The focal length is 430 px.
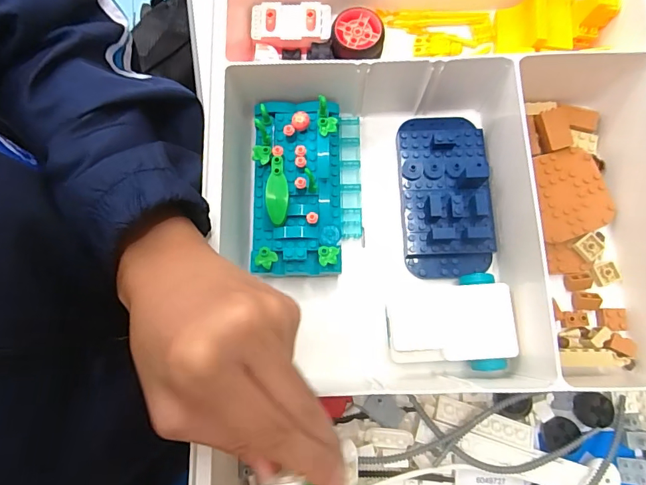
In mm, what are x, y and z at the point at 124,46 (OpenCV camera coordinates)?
(-154, -152, 334)

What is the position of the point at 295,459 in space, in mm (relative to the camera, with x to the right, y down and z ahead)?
(-11, 87, 173)

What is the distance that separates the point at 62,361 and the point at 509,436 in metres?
0.26

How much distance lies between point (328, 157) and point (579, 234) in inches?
7.42

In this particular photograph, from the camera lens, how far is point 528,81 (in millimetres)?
302

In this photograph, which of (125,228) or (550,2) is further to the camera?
(550,2)

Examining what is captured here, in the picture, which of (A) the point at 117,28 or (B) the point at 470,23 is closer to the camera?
(A) the point at 117,28

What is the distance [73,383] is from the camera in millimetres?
209

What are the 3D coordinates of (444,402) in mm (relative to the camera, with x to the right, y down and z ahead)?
(80, 106, 284)

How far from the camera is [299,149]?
0.30 metres

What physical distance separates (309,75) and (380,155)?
8.6 cm

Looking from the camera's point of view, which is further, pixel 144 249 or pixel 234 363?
pixel 144 249

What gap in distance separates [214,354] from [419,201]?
20.4cm

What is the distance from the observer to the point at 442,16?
35.7 cm

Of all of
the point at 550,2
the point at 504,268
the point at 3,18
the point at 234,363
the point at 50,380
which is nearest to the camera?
the point at 234,363

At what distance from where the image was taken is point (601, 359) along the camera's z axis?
28.4cm

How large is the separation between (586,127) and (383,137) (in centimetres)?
15.2

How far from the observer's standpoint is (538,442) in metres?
0.29

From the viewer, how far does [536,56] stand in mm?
280

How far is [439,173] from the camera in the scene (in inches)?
12.45

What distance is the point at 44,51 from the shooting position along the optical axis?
0.26 metres

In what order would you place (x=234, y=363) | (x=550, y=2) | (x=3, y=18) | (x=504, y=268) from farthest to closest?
(x=550, y=2)
(x=504, y=268)
(x=3, y=18)
(x=234, y=363)

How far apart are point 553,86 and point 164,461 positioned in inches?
14.61
